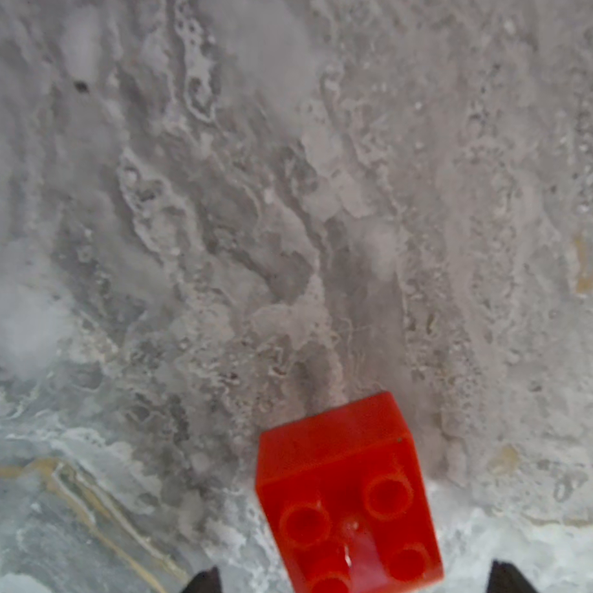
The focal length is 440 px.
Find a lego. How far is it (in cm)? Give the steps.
Pixel: (338, 479)
Endpoints: (273, 534), (422, 484)
Span in the image = sqrt((422 - 273)^2 + (534 - 484)^2) = 157 px
Physical span: about 2.9 cm
Distance from the camera = focal length * physical span / span in the image = 440 * 2.9 / 157 = 8.1 cm
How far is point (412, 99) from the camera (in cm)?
8.2
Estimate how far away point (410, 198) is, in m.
0.087
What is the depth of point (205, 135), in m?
0.078
